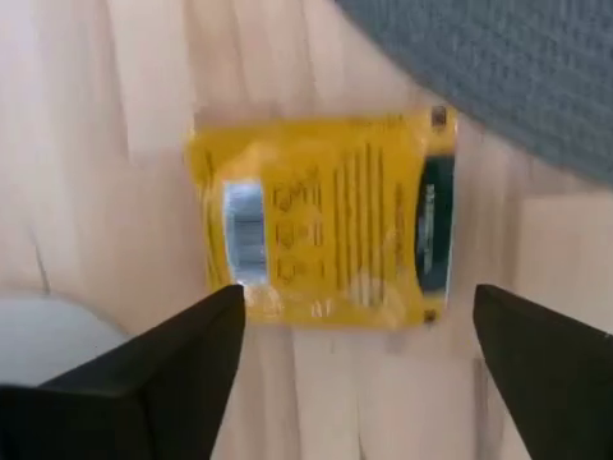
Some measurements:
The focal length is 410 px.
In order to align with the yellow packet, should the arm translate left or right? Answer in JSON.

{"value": "left"}

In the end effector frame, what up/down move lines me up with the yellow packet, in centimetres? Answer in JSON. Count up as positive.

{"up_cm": 2.1}

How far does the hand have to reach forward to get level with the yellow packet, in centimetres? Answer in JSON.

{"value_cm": 1.3}

